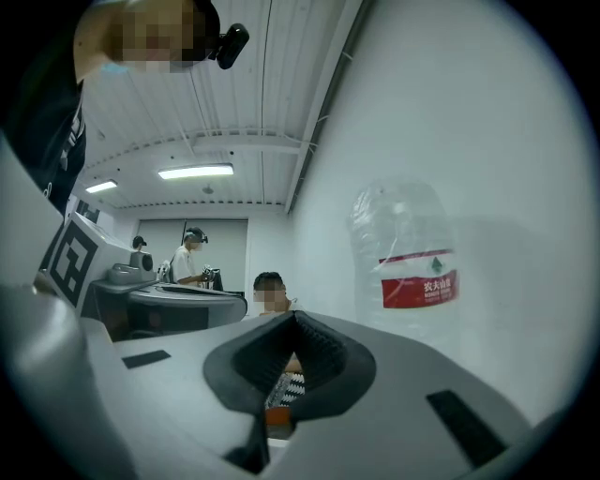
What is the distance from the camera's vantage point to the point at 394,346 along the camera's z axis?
0.170 feet

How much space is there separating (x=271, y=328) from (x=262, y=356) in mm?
18

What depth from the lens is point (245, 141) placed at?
1675mm

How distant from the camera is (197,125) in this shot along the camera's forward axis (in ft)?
4.555

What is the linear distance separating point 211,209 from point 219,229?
57.3 centimetres

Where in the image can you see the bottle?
(408, 258)

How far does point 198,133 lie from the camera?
4.996ft

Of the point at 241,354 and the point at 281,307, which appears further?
the point at 281,307

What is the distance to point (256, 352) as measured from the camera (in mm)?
63

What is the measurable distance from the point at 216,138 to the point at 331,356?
2474mm

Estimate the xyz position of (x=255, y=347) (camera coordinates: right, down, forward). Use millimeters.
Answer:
(-24, 59, 63)

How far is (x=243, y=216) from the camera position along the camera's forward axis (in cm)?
338.9

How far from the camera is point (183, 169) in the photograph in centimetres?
174.9

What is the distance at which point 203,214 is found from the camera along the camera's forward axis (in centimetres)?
329.5

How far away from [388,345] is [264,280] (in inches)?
33.48

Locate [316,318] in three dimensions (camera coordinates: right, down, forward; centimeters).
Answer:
(1.1, 5.9, 9.5)
